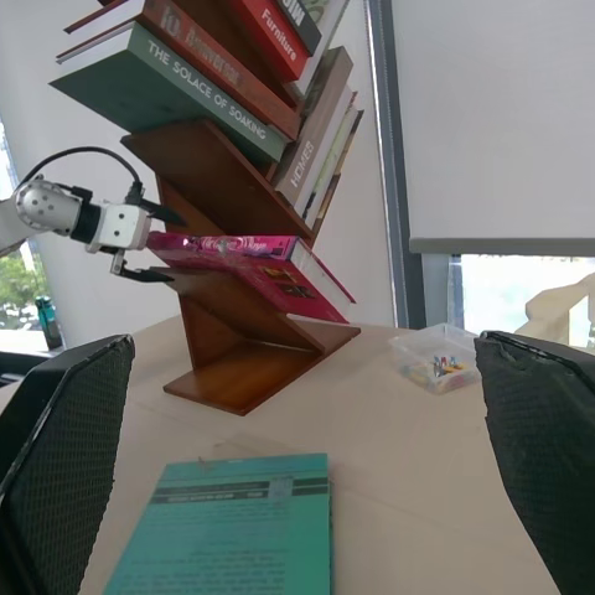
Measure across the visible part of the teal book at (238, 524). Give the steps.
Actual size ≈ 16.3 cm
Edges: (138, 524), (331, 524)
Size in pixels = 331 − 138 = 193 px
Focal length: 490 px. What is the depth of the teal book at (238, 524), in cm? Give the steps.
Distance = focal length × actual size ÷ size in pixels = 490 × 16.3 ÷ 193 = 41.4 cm
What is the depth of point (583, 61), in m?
0.71
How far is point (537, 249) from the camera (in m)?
0.81
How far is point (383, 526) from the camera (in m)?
0.40
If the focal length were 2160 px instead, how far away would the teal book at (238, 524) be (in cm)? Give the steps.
Distance = focal length × actual size ÷ size in pixels = 2160 × 16.3 ÷ 193 = 182.4 cm
